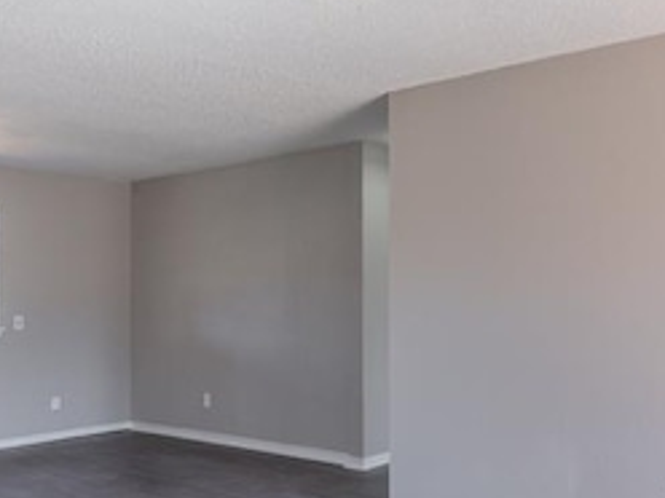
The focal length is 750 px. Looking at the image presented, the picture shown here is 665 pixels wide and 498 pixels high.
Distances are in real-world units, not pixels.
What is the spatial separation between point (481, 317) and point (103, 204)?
4.76m

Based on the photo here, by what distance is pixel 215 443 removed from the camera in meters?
6.59

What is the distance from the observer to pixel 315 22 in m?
3.22

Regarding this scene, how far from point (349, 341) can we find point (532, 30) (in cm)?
300

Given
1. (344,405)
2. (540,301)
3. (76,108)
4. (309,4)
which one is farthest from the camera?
(344,405)

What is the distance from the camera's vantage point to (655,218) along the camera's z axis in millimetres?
3299

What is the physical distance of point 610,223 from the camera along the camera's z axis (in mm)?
3432

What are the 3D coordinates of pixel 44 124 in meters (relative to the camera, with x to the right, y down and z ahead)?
(-1.90, -0.82, 5.05)

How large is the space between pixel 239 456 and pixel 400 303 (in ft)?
8.56

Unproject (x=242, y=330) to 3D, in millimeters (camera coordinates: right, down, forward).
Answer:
(-768, 719, 6476)

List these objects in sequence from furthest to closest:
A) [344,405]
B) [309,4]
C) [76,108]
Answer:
1. [344,405]
2. [76,108]
3. [309,4]

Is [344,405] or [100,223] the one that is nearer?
[344,405]

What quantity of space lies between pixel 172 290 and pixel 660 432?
16.2ft

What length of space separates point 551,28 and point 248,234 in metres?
3.73

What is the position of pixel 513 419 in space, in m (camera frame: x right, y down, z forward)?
(0.91, 0.85, 3.67)

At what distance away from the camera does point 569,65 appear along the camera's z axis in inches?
141

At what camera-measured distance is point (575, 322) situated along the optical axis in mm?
3516

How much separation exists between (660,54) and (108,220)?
558cm

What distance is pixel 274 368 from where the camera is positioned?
244 inches

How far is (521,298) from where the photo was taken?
3.70 metres

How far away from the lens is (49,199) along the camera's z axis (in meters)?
7.03

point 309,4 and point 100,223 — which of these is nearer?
point 309,4

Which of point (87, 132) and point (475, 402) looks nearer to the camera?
point (475, 402)
